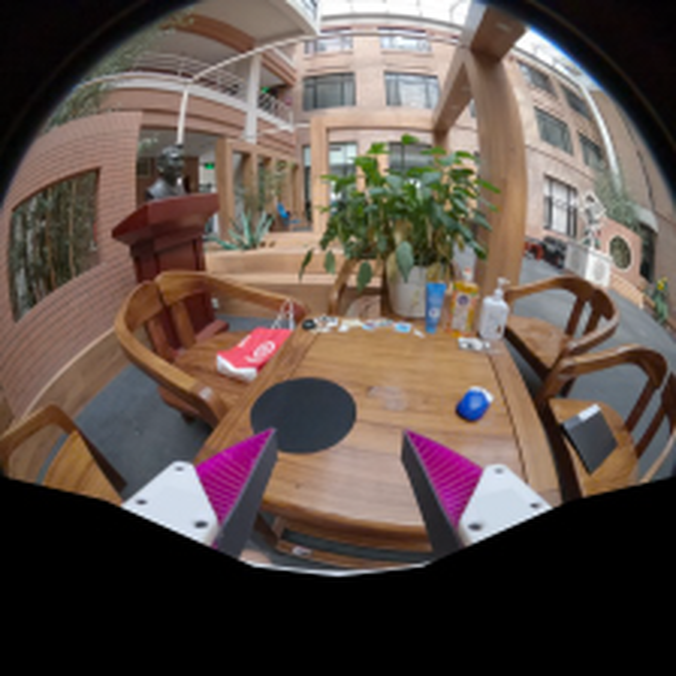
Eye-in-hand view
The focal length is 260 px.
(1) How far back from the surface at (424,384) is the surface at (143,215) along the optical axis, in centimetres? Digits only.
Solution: 41.4
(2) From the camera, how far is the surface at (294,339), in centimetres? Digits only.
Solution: 77.3
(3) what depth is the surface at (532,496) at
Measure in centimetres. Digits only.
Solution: 6.4
